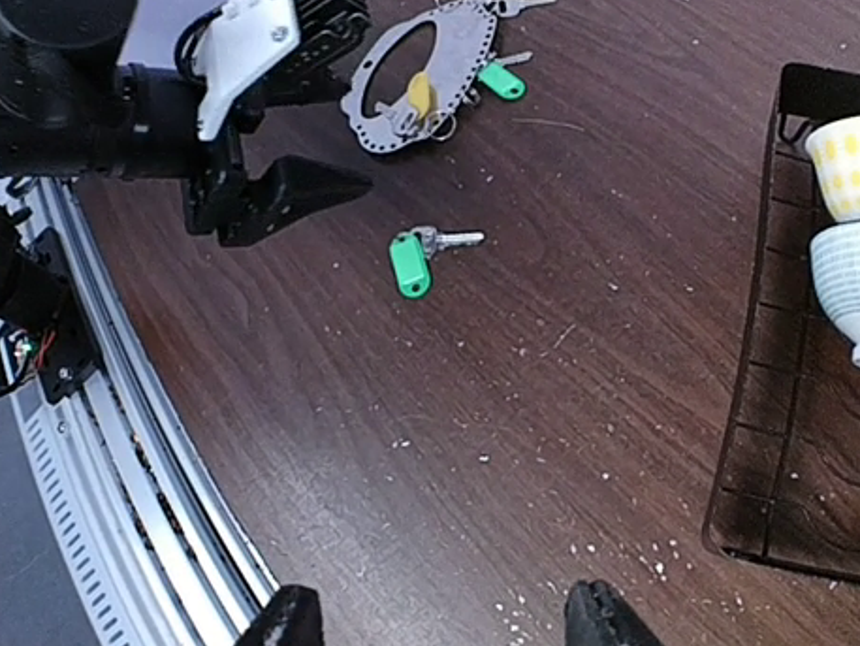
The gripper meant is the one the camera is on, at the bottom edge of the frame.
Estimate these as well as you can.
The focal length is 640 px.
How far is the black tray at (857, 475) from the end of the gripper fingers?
30.6 centimetres.

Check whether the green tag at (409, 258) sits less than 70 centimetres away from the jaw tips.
Yes.

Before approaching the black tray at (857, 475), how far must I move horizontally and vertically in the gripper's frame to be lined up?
Right 23.1 centimetres and down 12.8 centimetres.

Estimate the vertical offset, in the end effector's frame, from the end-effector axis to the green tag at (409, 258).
Down 7.7 centimetres.

